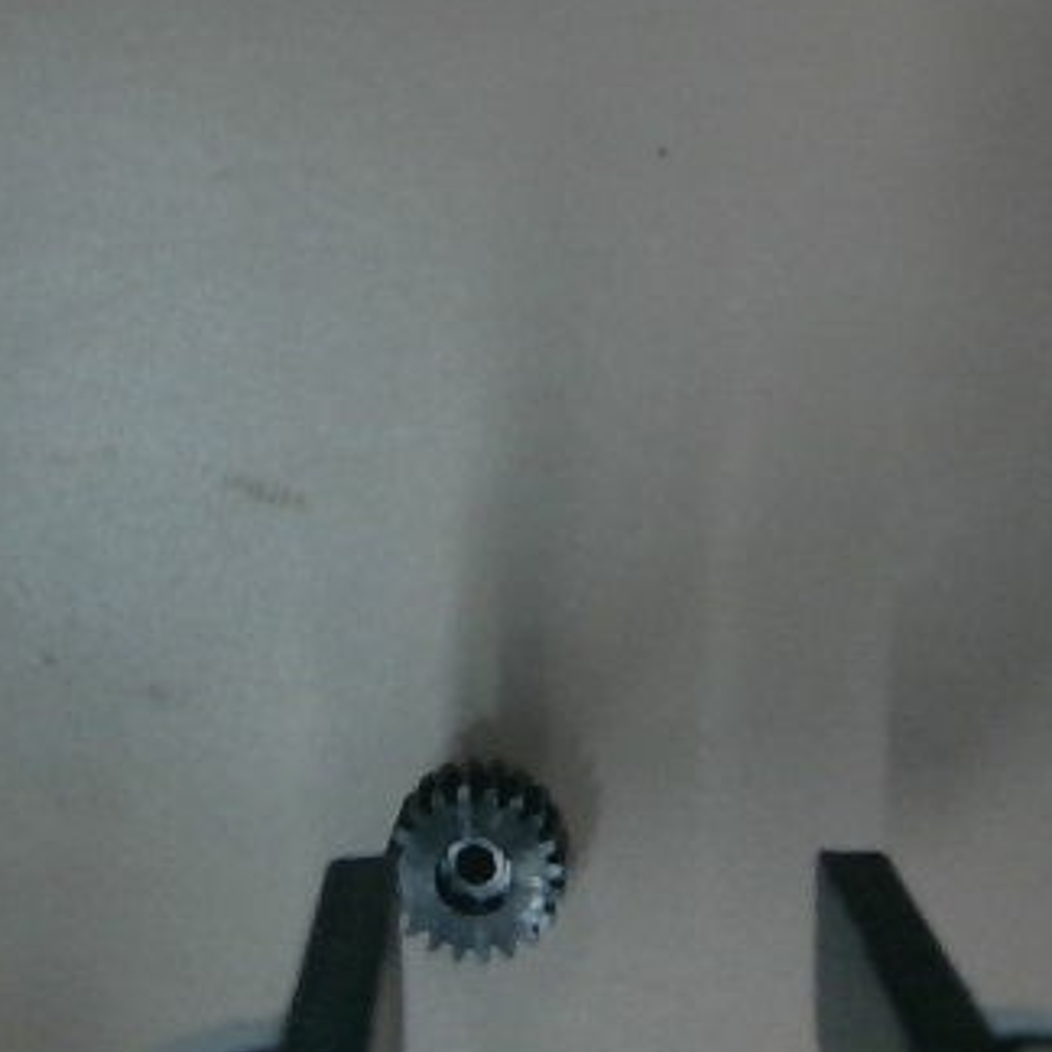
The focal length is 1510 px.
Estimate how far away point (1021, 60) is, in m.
0.175
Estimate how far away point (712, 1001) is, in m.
0.188
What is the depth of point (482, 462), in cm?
18.4
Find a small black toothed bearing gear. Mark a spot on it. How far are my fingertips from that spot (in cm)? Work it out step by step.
Where the fingertips would meet: at (604, 943), depth ≈ 16.0 cm
Small black toothed bearing gear: at (475, 829), depth ≈ 17.6 cm
Forward = object depth - fingertip depth = 17.6 - 16.0 = 1.6 cm
Right of the fingertips ≈ -1.4 cm
Down from the fingertips ≈ -0.8 cm
Straight-line distance = √(forward² + right² + down²) = √(1.6² + (-1.4)² + (-0.8)²) = 2.3 cm
